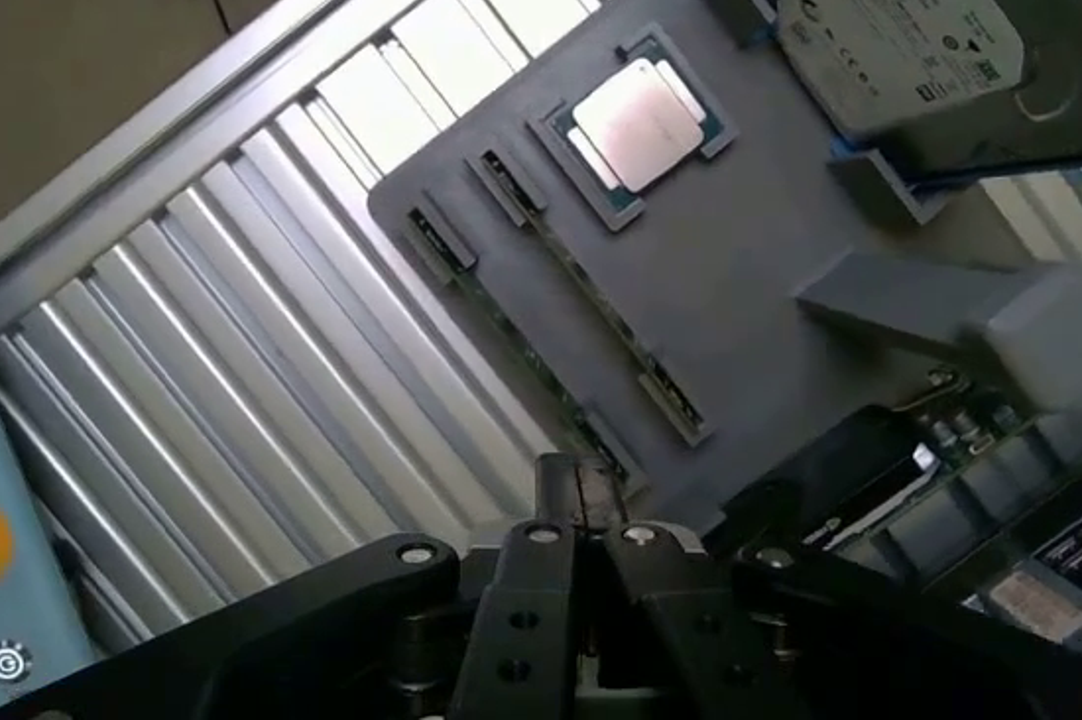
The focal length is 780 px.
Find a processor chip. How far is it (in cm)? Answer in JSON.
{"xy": [636, 128], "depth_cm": 30.4}
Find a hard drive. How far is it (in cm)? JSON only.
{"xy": [959, 32], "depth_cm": 21.4}
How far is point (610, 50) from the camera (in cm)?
31.7
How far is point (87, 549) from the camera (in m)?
0.332
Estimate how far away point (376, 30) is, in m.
0.322
